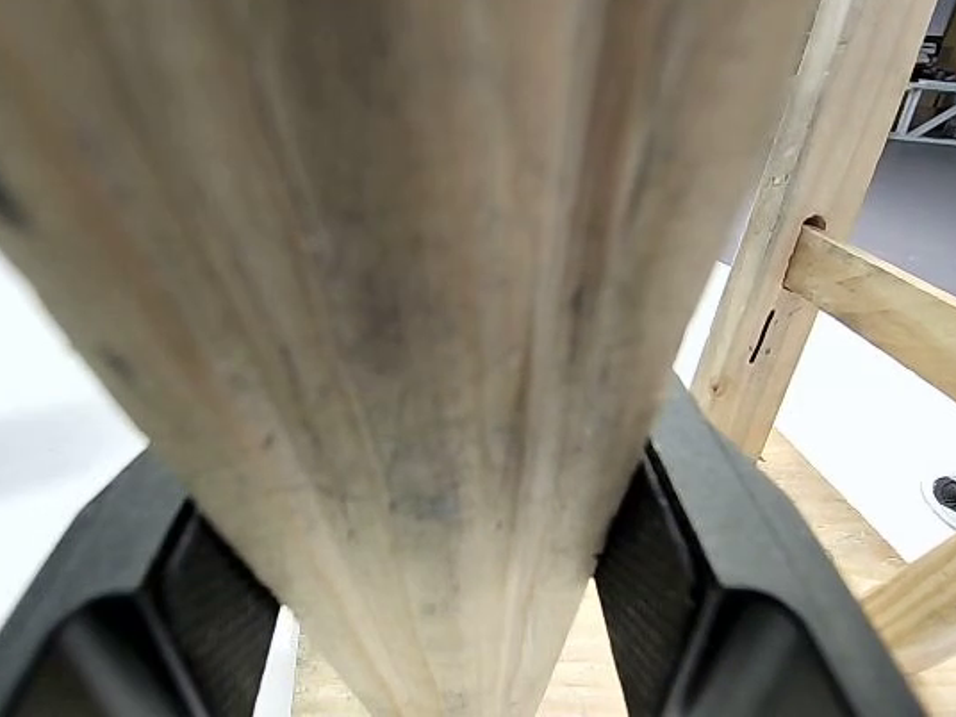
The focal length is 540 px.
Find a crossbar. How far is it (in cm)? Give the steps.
Location: (876, 309)
Opposite edges: (874, 344), (916, 280)
Span in pixels = sqrt((916 - 874)^2 + (344 - 280)^2) = 77 px
Actual span ≈ 2.5 cm
Distance = focal length * actual span / span in pixels = 540 * 2.5 / 77 = 17.5 cm
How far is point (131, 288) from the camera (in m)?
0.044
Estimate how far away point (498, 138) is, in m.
0.041
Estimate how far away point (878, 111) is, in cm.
19.6
